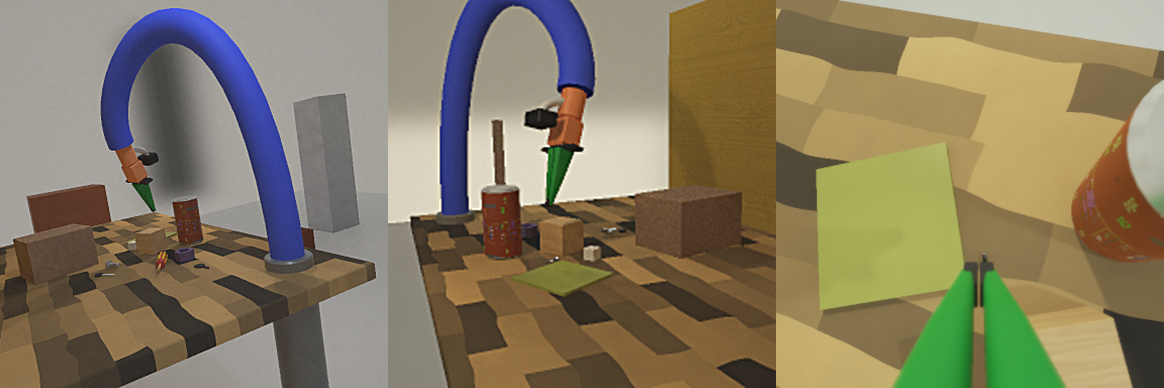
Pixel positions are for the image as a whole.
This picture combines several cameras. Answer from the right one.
Is the cube near 1083,347 out past 20 cm from the camera? (yes/no)
Answer: No.
Where along the depth axis is the tile near 887,227, counting from the camera? Measure in centimeters.
Answer: 23.1 cm.
What is the Euclidean distance between the cube near 1083,347 and the tile near 887,227? Measure in centimeters.
Answer: 15.2 cm.
What distance separates the point at 1027,27 from the camera? Measure in centimeters.
Answer: 122.2 cm.
